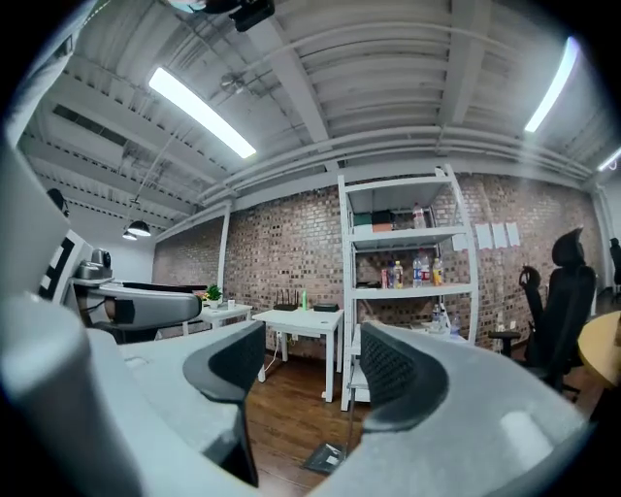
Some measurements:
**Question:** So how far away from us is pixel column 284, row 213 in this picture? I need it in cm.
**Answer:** 210.9 cm

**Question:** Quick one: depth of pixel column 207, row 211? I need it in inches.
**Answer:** 104.4 in

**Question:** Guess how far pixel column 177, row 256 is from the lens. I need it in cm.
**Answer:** 320.2 cm

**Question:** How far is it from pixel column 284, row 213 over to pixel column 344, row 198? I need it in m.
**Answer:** 1.181 m

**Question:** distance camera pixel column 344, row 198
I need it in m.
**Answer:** 1.151 m

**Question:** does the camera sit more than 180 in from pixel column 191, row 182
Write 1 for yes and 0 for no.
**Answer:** 0

